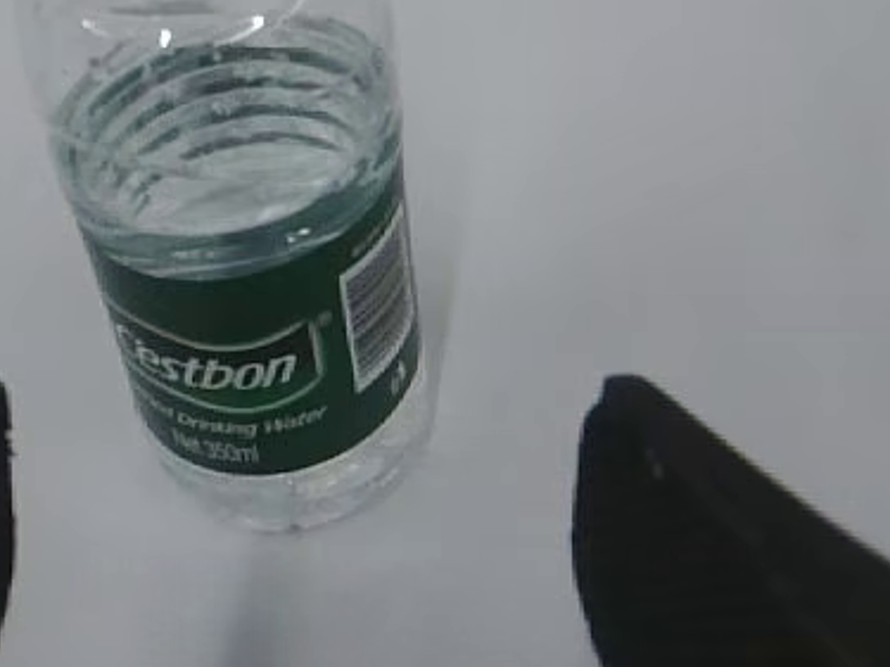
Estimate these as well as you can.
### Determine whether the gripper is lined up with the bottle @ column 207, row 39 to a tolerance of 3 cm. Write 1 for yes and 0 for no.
1

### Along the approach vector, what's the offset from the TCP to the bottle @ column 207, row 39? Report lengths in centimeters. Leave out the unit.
7.8

